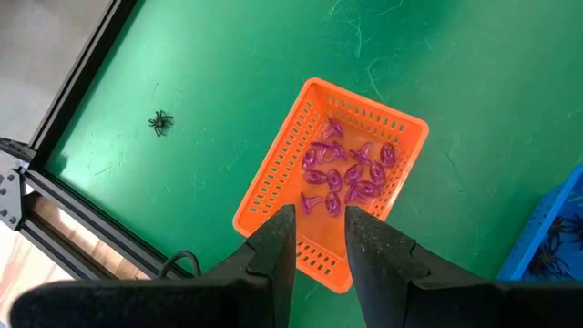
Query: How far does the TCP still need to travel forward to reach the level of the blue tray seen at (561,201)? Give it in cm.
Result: Around 8.5 centimetres to go.
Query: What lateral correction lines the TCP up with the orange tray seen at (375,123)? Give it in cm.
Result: 6.4 centimetres to the right.
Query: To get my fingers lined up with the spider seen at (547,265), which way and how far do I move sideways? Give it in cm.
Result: About 19.6 centimetres to the right.
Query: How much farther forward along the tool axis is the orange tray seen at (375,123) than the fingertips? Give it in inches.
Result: Around 6.7 inches forward.
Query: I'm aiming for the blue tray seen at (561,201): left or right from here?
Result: Easy: right.
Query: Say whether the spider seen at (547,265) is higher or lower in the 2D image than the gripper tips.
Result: In the 2D image, the spider seen at (547,265) appears lower than the gripper tips.
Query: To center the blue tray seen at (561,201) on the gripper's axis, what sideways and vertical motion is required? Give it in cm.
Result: Move the gripper 17.4 centimetres to the right and 3.6 centimetres down.
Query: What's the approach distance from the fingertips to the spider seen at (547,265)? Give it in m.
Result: Still 0.100 metres.
